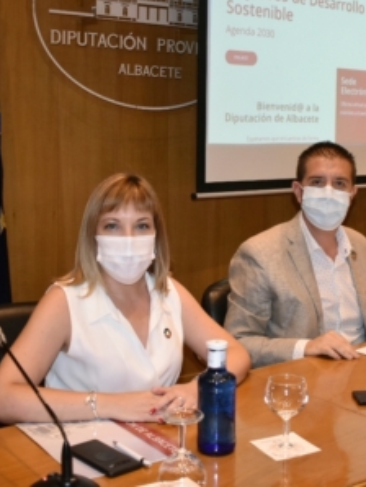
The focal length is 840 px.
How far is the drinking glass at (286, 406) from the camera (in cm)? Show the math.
Opposite edges: (295, 374), (283, 447)
Real size parallel to the image plane ≈ 14.1 cm
Size in pixels = √((295 − 283)² + (447 − 374)²) = 74 px
Distance = focal length × real size / size in pixels = 840 × 14.1 / 74 = 160.1 cm
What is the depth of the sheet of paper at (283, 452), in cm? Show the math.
Opposite edges: (250, 442), (320, 449)
Real size parallel to the image plane ≈ 13.6 cm
Size in pixels = √((320 − 250)² + (449 − 442)²) = 70 px
Distance = focal length × real size / size in pixels = 840 × 13.6 / 70 = 163.2 cm
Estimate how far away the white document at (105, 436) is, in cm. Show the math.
Opposite edges: (17, 424), (166, 457)
Real size parallel to the image plane ≈ 30.1 cm
Size in pixels = √((166 − 17)² + (457 − 424)²) = 153 px
Distance = focal length × real size / size in pixels = 840 × 30.1 / 153 = 165.3 cm
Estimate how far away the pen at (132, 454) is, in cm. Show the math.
Opposite edges: (112, 441), (150, 465)
Real size parallel to the image plane ≈ 8.3 cm
Size in pixels = √((150 − 112)² + (465 − 441)²) = 45 px
Distance = focal length × real size / size in pixels = 840 × 8.3 / 45 = 154.9 cm
